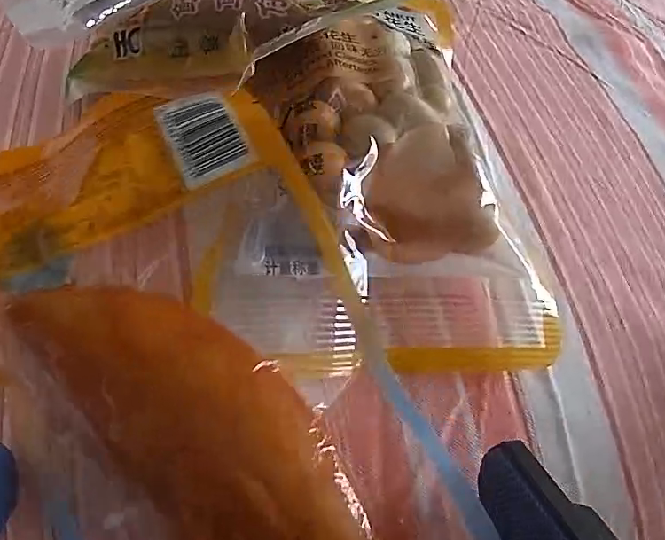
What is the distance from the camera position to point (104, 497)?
100 mm

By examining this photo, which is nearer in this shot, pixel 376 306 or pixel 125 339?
pixel 125 339

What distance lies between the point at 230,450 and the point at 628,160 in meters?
0.195

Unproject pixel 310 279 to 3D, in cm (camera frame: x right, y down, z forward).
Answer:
(-0.5, 0.2, 11.8)

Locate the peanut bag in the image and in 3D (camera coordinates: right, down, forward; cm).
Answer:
(416, 140), at (2.2, -3.3, 13.8)

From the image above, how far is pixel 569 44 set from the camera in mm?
239

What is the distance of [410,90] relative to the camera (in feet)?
0.480

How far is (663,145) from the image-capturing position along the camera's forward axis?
21.3 cm

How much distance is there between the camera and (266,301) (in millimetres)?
116

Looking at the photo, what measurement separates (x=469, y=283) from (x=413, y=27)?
9.1 centimetres

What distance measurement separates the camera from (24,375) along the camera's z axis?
10.0 cm

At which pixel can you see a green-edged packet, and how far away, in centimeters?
(185,43), 13.9 centimeters

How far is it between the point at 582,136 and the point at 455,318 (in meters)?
0.113

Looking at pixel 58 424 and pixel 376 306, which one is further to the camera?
pixel 376 306

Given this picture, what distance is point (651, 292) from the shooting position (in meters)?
0.164

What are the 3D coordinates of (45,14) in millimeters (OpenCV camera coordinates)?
(-87, -82, 141)

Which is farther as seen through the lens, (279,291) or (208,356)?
(279,291)

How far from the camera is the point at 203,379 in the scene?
0.293ft

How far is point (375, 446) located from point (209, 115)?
8.7 cm
